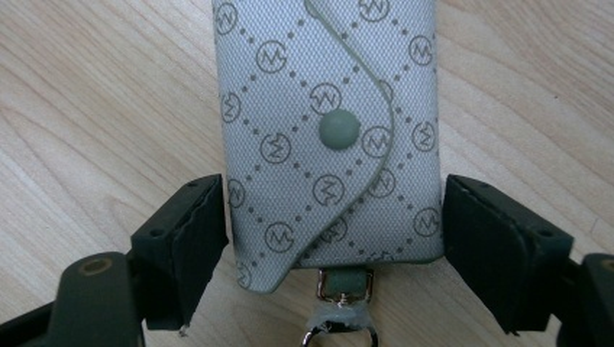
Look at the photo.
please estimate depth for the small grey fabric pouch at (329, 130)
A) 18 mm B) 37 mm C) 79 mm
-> C)
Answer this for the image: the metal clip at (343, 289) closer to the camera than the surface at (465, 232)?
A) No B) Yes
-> A)
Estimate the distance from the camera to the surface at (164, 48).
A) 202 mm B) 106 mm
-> B)
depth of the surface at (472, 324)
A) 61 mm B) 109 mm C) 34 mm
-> B)
